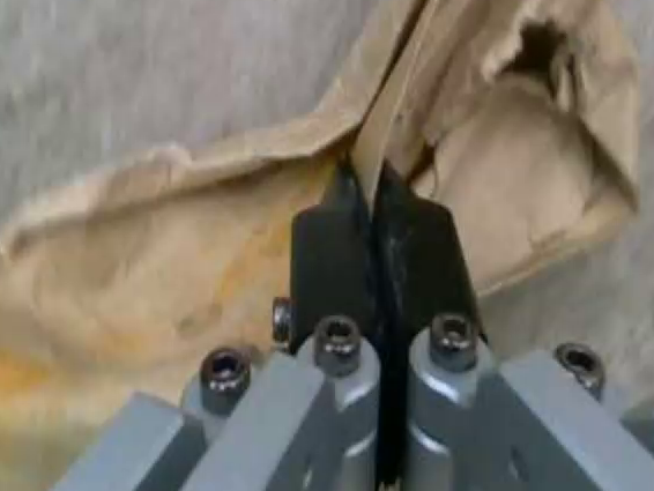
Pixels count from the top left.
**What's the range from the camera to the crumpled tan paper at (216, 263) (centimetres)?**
about 14.0 centimetres

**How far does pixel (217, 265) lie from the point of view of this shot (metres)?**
about 0.140 metres

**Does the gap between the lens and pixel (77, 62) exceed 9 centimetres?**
yes

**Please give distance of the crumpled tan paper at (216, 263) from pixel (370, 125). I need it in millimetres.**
about 46 millimetres

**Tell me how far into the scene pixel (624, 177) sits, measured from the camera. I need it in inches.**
about 5.6 inches

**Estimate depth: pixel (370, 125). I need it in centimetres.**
about 13.3 centimetres

